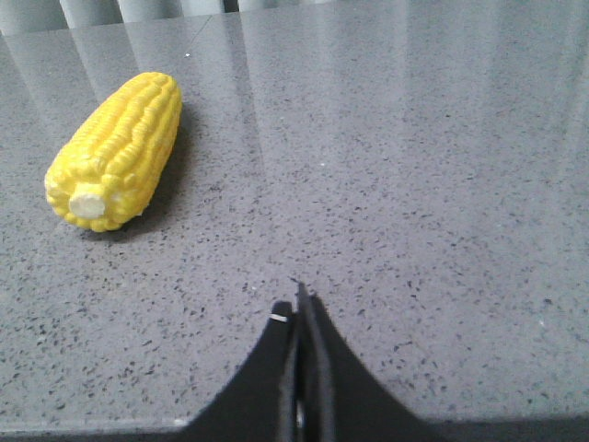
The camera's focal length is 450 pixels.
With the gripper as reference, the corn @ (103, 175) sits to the left.
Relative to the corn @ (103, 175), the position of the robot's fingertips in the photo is lower.
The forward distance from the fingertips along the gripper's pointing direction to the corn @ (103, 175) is 10.8 cm.
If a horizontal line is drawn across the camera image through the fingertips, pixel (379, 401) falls below it.
